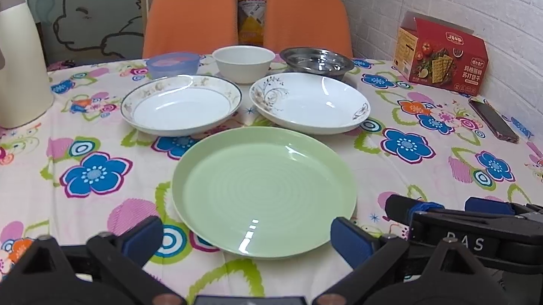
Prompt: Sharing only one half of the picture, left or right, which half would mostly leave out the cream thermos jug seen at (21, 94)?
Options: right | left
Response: right

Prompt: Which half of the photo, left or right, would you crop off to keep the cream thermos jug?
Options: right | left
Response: right

